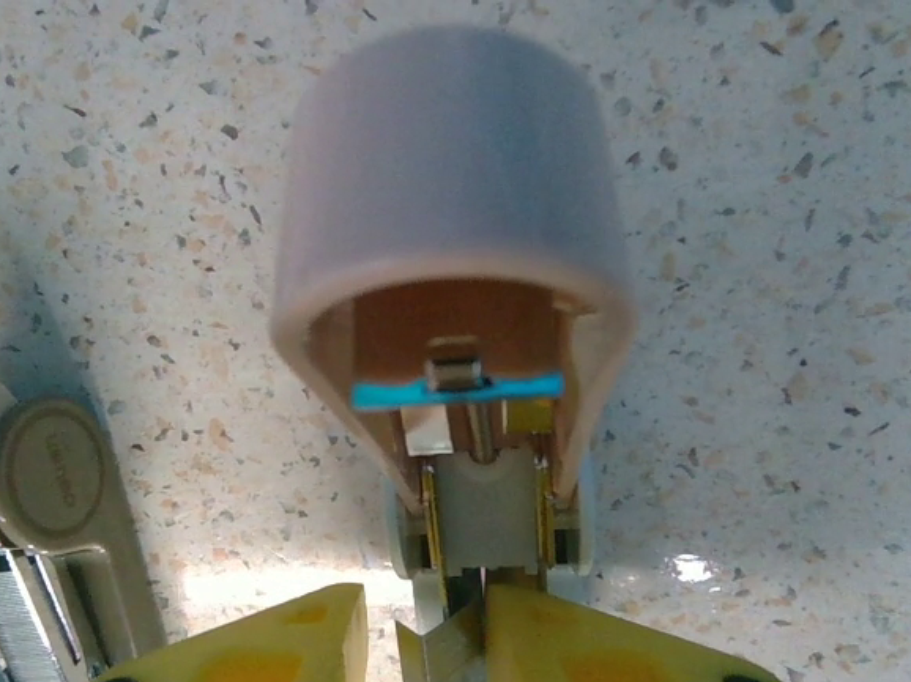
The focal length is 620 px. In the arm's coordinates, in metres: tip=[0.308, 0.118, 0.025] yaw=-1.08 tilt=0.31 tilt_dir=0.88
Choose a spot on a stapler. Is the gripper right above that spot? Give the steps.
Stapler: at (24, 534)
Where the gripper would land: (426, 613)
Offset right in the picture ≈ -0.059 m
Offset up in the picture ≈ 0.013 m
Picture right, in the arm's axes = (cos(yaw), sin(yaw)) = (cos(-1.08), sin(-1.08)) = (0.471, -0.882)
Picture up, in the arm's axes = (-sin(yaw), cos(yaw)) = (0.882, 0.471)
Move = offset right · picture right + offset up · picture up = -0.059 · (0.471, -0.882) + 0.013 · (0.882, 0.471) = (-0.016, 0.058) m
New position = tip + move = (0.308, 0.118) + (-0.016, 0.058) = (0.292, 0.176) m
Distance to move = √((-0.016)² + 0.058²) = 0.060 m
Lined up (within 0.02 m)? 0.060 ≥ 0.02, so no
